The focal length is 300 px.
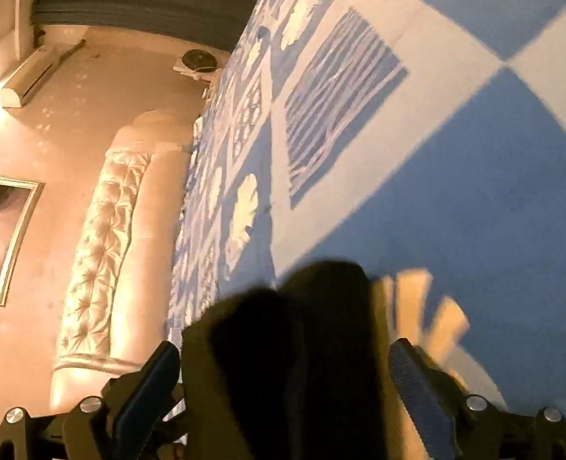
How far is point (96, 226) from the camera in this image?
4.551 feet

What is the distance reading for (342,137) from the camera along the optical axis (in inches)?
7.53

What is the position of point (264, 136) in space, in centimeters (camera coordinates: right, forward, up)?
(-2.5, 37.8, 12.3)

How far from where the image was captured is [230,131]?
65.9 cm

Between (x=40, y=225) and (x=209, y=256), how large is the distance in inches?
64.37

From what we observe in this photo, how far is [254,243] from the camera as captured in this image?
1.035ft

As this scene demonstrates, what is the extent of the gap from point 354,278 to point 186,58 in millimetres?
2860

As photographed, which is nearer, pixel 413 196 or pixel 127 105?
pixel 413 196

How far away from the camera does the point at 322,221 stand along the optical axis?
0.643 feet

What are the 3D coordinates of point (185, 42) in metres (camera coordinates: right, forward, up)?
(-0.966, 2.467, 1.918)

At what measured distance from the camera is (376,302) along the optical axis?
0.436 ft

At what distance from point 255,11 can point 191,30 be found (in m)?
1.927

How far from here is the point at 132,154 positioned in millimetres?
1629

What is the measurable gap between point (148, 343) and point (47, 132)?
1.894m

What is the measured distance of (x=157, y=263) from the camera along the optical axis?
1329 millimetres

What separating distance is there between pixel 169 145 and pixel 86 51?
2.110 metres

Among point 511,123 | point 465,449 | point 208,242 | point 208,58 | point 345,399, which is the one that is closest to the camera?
point 465,449

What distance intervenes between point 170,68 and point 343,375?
301.0 centimetres

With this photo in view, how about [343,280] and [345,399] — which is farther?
[343,280]

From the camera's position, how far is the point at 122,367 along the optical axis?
102.7 cm

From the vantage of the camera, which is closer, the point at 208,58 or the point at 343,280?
the point at 343,280

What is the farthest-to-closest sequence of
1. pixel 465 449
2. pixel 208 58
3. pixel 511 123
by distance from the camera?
pixel 208 58
pixel 511 123
pixel 465 449

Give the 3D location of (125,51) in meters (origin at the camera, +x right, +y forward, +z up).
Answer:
(-1.618, 2.400, 1.918)
